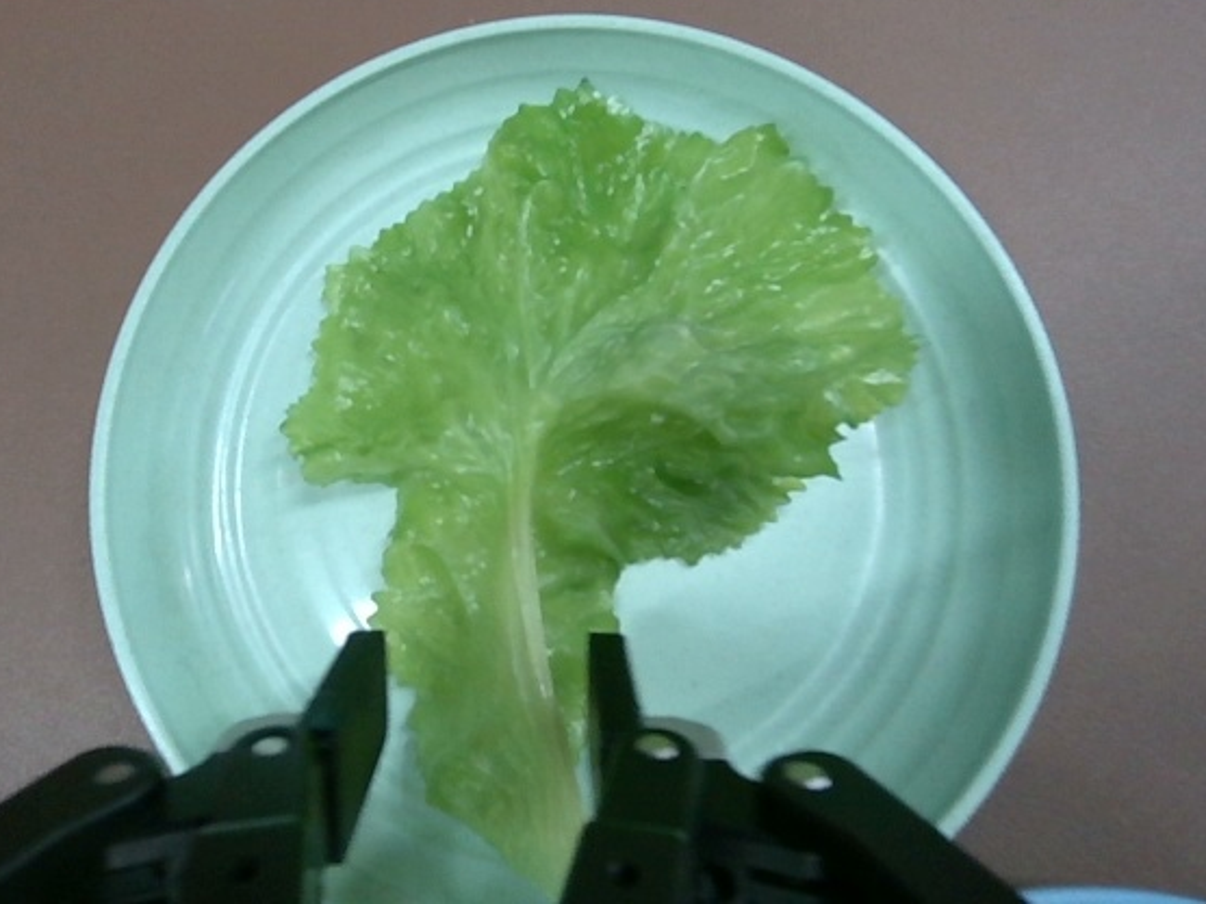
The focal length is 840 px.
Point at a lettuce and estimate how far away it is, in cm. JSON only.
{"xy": [595, 360], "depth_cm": 17.4}
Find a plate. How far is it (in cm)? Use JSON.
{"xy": [883, 631], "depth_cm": 17.6}
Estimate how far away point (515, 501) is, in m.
0.170
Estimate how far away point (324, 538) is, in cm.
18.6
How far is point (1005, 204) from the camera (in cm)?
20.8
